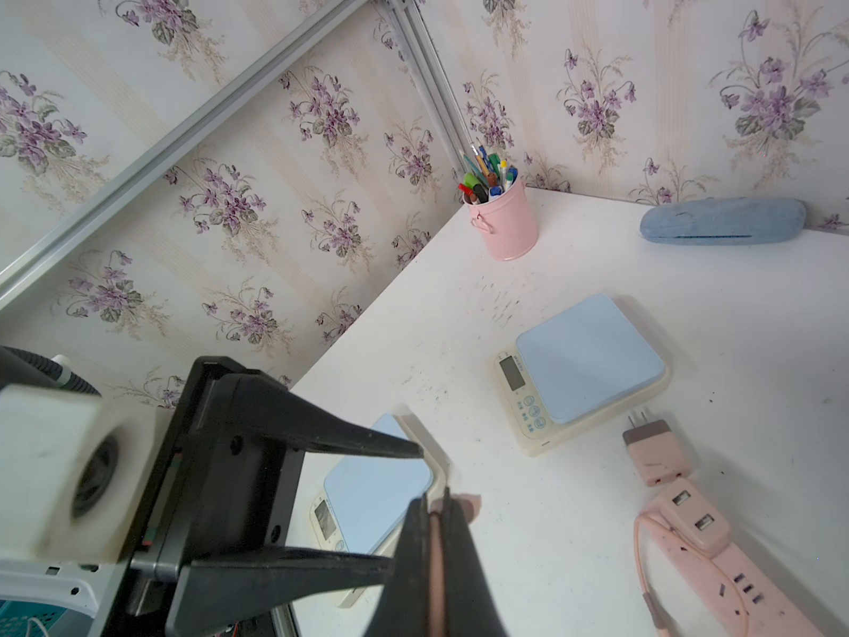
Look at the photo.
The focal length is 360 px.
- Going 40 centimetres along the direction the fingers point: short of the loose pink plug adapter at (656, 450) still?
- No
- left/right distance from the fingertips to the loose pink plug adapter at (656, 450)
Measure in cm. Reply in plain English.
- 20 centimetres to the right, approximately.
- L/R offset to the blue-topped cream scale at (580, 364) from the tips? Measure in cm. Reply in plain English.
- 16 centimetres to the right, roughly.
- Distance the end effector must still advance to draw level with the blue-topped cream scale at (580, 364)? Measure in cm. Reply in plain English.
- 28 centimetres in the pointing direction.
